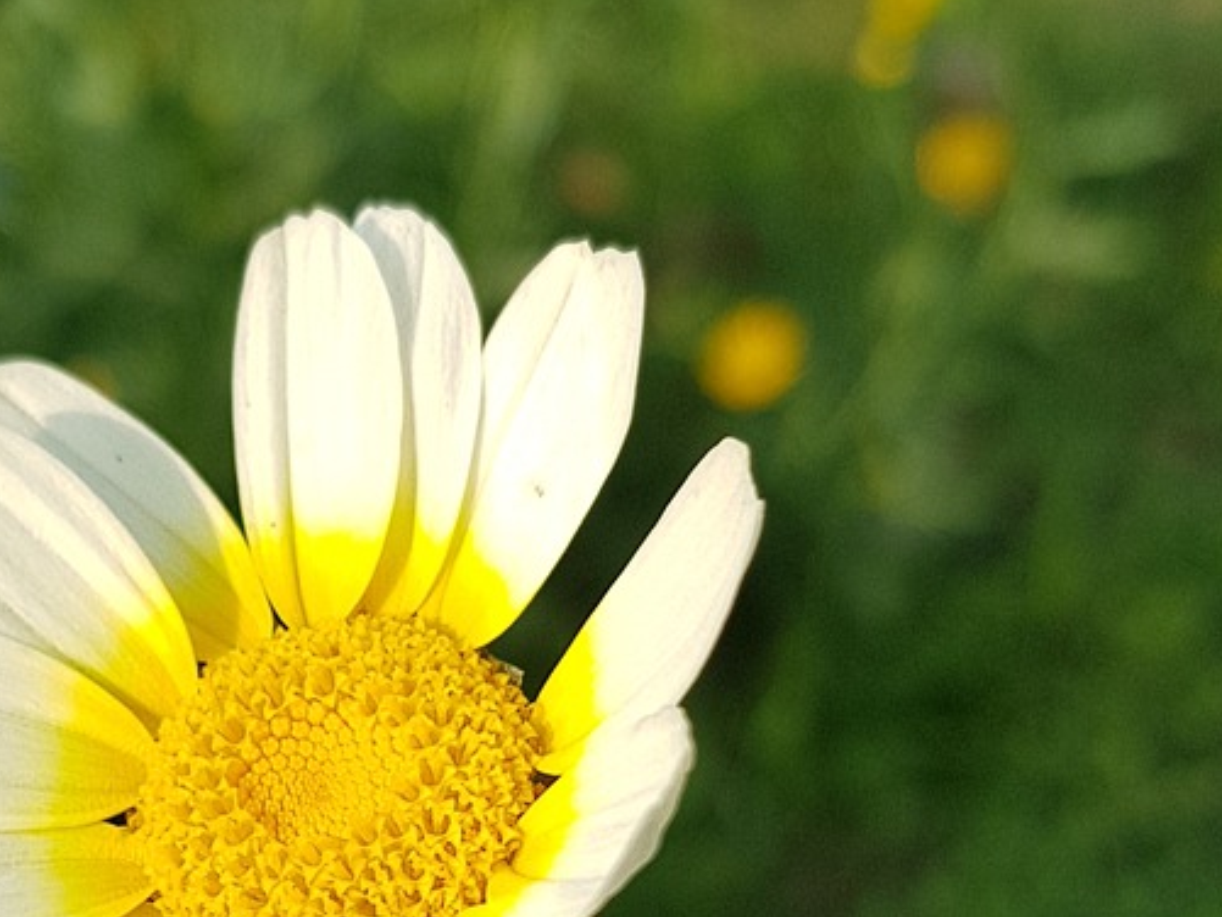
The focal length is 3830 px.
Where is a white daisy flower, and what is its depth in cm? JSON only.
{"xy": [240, 725], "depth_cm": 18.2}
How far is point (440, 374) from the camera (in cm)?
18.8
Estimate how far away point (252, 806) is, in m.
0.179
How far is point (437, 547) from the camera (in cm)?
18.7
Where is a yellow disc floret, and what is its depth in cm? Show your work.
Pixel: (337, 793)
Edge pixels: (154, 893), (525, 696)
Apparent size = √((525 - 154)² + (893 - 696)²) = 420 px
Real size ≈ 1.9 cm
Depth = focal length · real size / apparent size = 3830 · 1.9 / 420 = 17.3 cm
